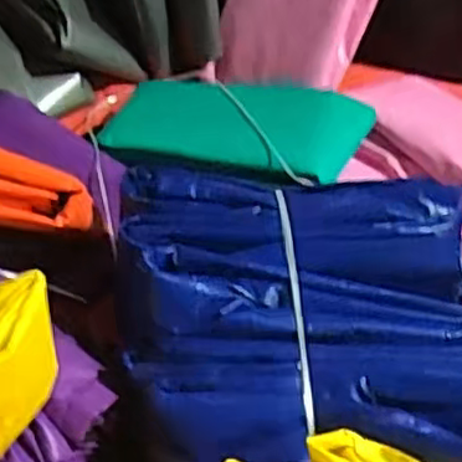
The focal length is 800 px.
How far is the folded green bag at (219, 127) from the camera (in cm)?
98.0
